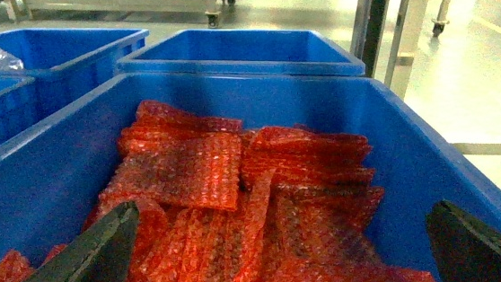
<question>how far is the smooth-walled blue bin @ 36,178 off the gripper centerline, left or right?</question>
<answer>Roughly 18.5 cm to the left.</answer>
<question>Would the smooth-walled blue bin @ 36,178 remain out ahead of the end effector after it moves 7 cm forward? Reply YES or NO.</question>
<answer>YES</answer>
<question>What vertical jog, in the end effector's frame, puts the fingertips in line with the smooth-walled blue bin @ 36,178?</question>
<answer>The gripper should go 11.1 cm down.</answer>
